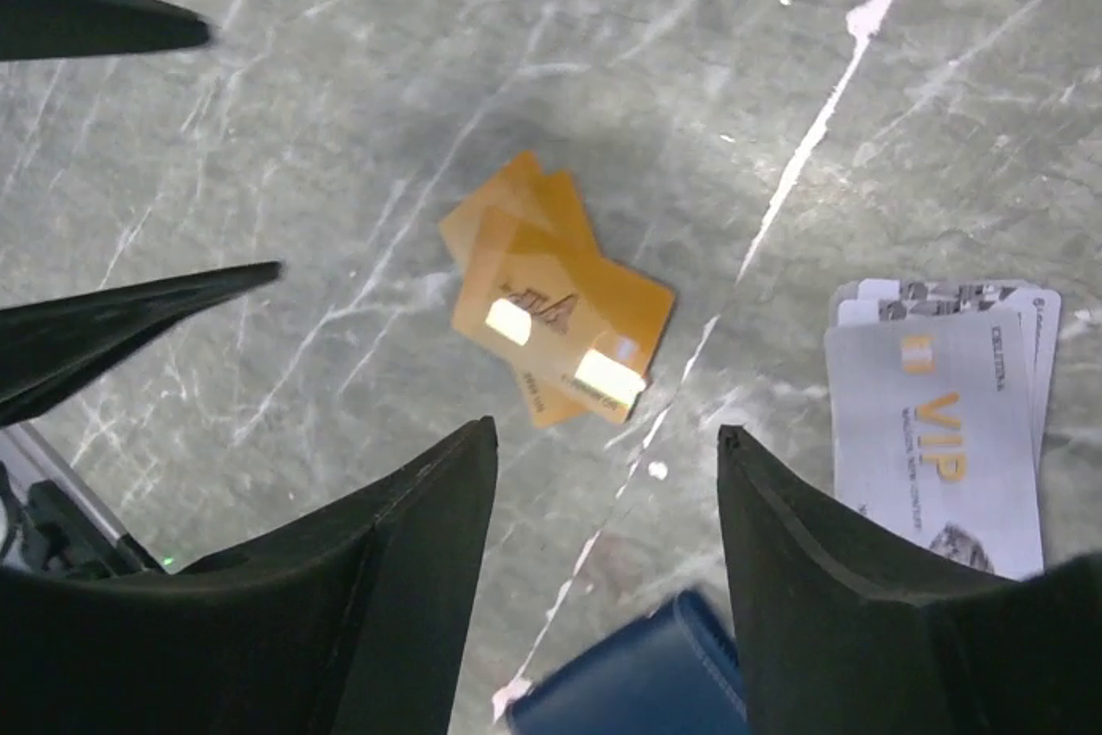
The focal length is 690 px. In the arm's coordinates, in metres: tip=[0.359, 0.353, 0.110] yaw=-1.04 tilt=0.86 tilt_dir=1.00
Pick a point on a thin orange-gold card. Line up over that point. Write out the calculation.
Thin orange-gold card: at (563, 312)
Going straight down, the gripper lands at: (748, 373)
Gap right in the picture ≈ -0.070 m
Gap up in the picture ≈ 0.019 m
Picture right, in the arm's axes = (cos(yaw), sin(yaw)) = (cos(-1.04), sin(-1.04)) = (0.506, -0.862)
Picture up, in the arm's axes = (-sin(yaw), cos(yaw)) = (0.862, 0.506)
Move = gap right × picture right + gap up × picture up = -0.070 × (0.506, -0.862) + 0.019 × (0.862, 0.506) = (-0.019, 0.070) m
Target = tip + move = (0.359, 0.353) + (-0.019, 0.070) = (0.340, 0.423) m
Distance to move = √((-0.019)² + 0.070²) = 0.073 m
Lined up before moving (within 0.02 m)? 0.073 ≥ 0.02, so no
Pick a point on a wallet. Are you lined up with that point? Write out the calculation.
Wallet: at (652, 683)
Going straight down, the gripper lands at: (748, 373)
Gap right in the picture ≈ -0.029 m
Gap up in the picture ≈ -0.114 m
Picture right, in the arm's axes = (cos(yaw), sin(yaw)) = (cos(-1.04), sin(-1.04)) = (0.506, -0.862)
Picture up, in the arm's axes = (-sin(yaw), cos(yaw)) = (0.862, 0.506)
Move = gap right × picture right + gap up × picture up = -0.029 × (0.506, -0.862) + (-0.114) × (0.862, 0.506) = (-0.113, -0.033) m
Target = tip + move = (0.359, 0.353) + (-0.113, -0.033) = (0.246, 0.320) m
Distance to move = √((-0.113)² + (-0.033)²) = 0.118 m
Lined up (within 0.02 m)? 0.118 ≥ 0.02, so no
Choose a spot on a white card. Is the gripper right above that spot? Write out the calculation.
White card: at (927, 381)
Going straight down, the gripper lands at: (748, 373)
Gap right in the picture ≈ 0.057 m
Gap up in the picture ≈ 0.002 m
Picture right, in the arm's axes = (cos(yaw), sin(yaw)) = (cos(-1.04), sin(-1.04)) = (0.506, -0.862)
Picture up, in the arm's axes = (-sin(yaw), cos(yaw)) = (0.862, 0.506)
Move = gap right × picture right + gap up × picture up = 0.057 × (0.506, -0.862) + 0.002 × (0.862, 0.506) = (0.031, -0.048) m
Target = tip + move = (0.359, 0.353) + (0.031, -0.048) = (0.390, 0.305) m
Distance to move = √(0.031² + (-0.048)²) = 0.057 m
Lined up (within 0.02 m)? 0.057 ≥ 0.02, so no
